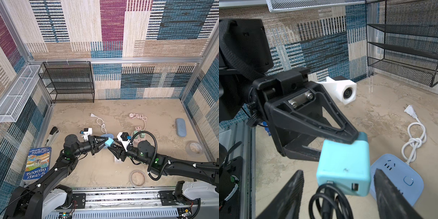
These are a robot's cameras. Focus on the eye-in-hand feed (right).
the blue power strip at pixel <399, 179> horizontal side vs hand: Right.
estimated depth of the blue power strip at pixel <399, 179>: 25.6cm.
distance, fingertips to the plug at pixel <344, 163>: 1.3cm.
